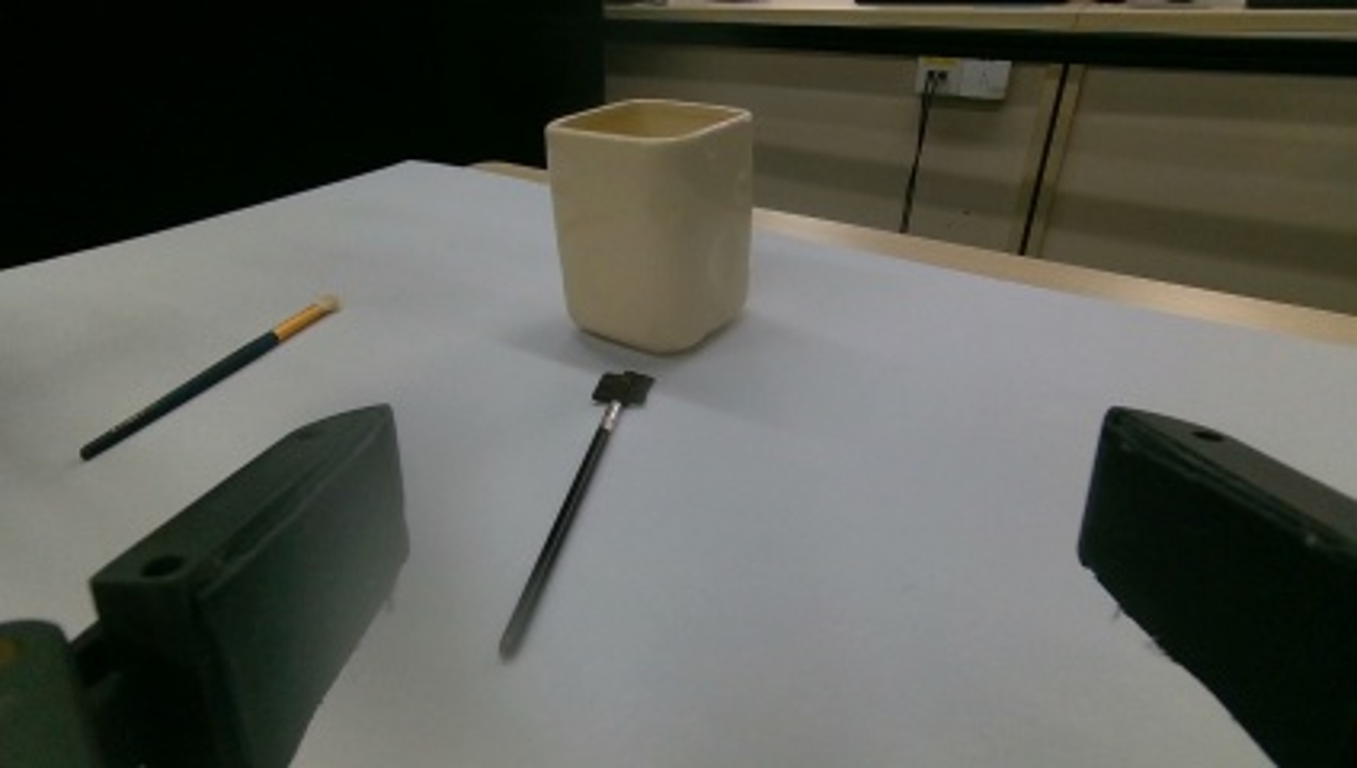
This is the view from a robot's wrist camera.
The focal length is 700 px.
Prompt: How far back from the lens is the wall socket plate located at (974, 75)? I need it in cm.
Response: 133.5 cm

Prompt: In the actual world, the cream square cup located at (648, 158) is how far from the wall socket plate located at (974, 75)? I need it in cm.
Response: 128.9 cm

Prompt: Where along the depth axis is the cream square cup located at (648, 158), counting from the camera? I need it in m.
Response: 0.300 m

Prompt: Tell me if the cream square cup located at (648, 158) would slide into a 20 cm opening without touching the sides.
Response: Yep

